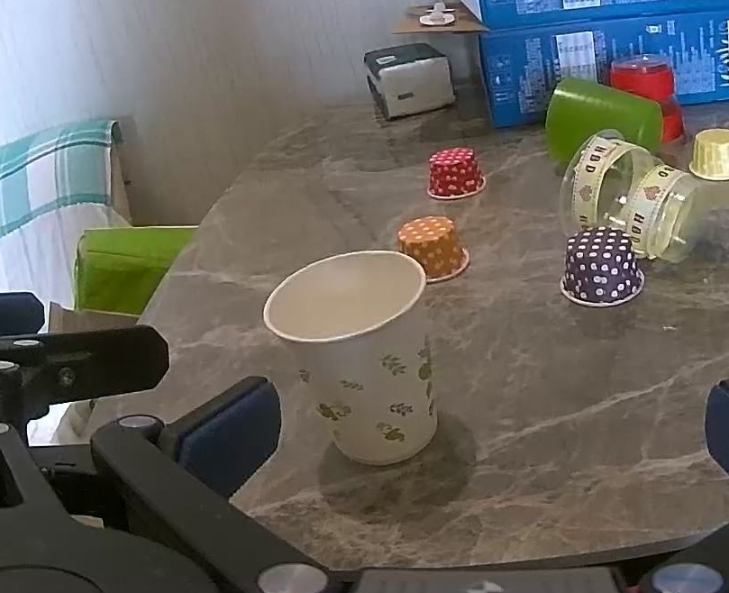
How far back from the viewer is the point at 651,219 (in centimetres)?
35.8

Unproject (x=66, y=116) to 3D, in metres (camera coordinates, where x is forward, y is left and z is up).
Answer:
(0.987, 0.494, 0.272)

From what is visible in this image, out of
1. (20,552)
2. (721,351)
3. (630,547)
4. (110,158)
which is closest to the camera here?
(20,552)

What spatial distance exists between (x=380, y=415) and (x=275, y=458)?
72mm

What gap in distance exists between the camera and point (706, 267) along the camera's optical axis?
1.197ft

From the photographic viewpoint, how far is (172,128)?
976 mm

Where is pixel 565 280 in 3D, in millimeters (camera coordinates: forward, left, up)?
(382, -117, 9)

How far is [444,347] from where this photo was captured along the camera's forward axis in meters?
0.369

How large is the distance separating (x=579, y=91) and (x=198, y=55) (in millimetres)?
618

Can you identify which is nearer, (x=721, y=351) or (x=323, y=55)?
(x=721, y=351)

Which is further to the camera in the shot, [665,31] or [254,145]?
[254,145]

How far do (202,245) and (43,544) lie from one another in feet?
1.751

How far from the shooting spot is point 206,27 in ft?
2.929

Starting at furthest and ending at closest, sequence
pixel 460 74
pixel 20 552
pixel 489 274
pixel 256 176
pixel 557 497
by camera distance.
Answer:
pixel 460 74, pixel 256 176, pixel 489 274, pixel 557 497, pixel 20 552

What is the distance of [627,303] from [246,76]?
2.373ft

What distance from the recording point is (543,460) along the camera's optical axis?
28.0 centimetres

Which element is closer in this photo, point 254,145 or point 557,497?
point 557,497

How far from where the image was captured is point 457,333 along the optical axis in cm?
37.7

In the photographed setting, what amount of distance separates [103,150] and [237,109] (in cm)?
20.9

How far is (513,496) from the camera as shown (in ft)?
0.877

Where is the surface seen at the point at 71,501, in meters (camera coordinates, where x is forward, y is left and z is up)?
(0.087, 0.043, -0.030)

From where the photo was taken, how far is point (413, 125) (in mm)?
741

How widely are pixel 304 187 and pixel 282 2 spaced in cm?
37.3
